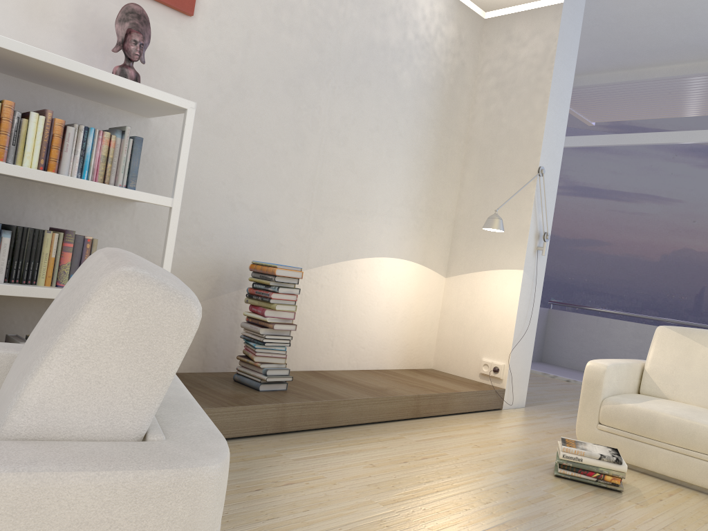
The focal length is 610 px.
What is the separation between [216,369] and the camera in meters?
3.67

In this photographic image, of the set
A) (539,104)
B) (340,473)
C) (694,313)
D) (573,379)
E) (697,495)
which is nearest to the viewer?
(340,473)

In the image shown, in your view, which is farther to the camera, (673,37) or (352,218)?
(673,37)

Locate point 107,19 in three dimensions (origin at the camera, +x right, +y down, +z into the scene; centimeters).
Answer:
(-121, -121, 301)

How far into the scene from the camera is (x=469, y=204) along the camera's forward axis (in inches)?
202

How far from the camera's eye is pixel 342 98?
416 centimetres

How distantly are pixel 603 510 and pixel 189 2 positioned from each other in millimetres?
3228

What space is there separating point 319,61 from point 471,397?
100 inches

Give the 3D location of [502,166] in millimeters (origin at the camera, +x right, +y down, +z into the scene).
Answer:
(1198, -802, 4954)

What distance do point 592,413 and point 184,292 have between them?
328cm

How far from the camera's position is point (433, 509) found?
7.95ft

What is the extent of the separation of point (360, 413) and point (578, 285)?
8.36 meters

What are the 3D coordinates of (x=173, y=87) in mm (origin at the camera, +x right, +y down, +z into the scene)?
(-966, -955, 3289)

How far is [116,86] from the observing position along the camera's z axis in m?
2.63

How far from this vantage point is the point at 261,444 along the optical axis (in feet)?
9.63

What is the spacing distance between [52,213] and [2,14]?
890 millimetres

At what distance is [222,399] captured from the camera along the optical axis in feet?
9.91

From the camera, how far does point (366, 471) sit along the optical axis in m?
2.77

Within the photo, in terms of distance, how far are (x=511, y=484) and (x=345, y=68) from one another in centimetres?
280

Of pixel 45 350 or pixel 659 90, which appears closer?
pixel 45 350

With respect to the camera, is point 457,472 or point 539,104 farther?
point 539,104

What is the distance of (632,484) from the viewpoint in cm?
322

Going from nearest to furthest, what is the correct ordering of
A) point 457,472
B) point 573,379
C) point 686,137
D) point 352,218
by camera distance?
1. point 457,472
2. point 352,218
3. point 686,137
4. point 573,379
